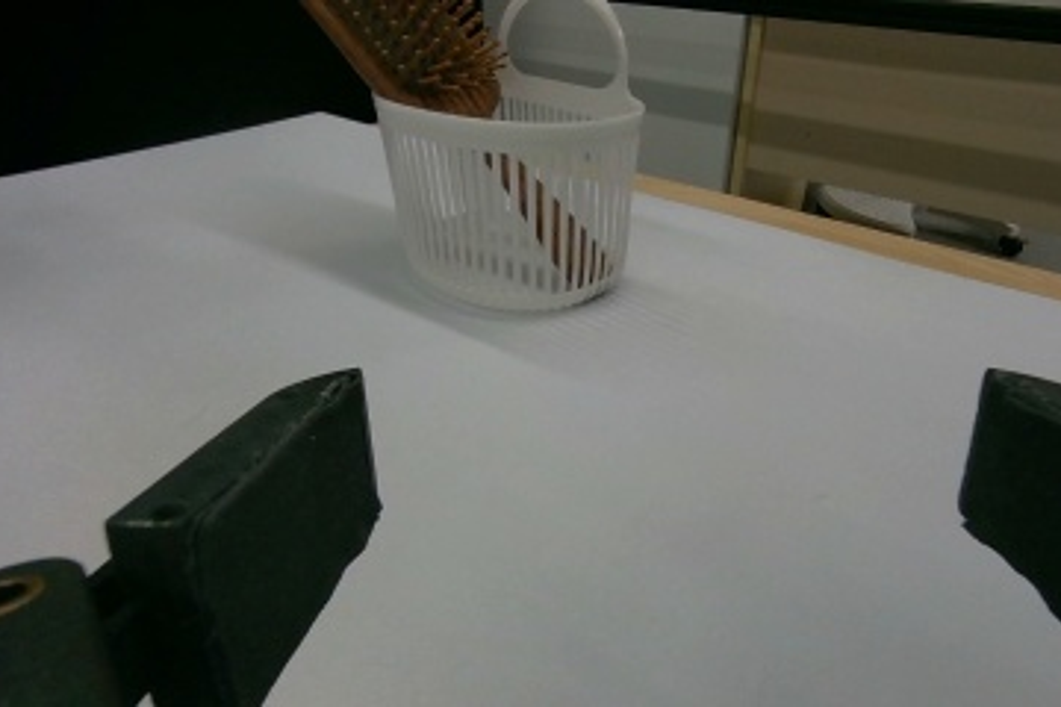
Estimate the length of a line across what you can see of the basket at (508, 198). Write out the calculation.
Physical size ≈ 12.8 cm
Edges: (395, 206), (638, 135)
Apparent size = √((638 - 395)² + (206 - 135)²) = 253 px
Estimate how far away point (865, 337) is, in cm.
31.5
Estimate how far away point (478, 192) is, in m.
0.285
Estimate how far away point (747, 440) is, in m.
0.248
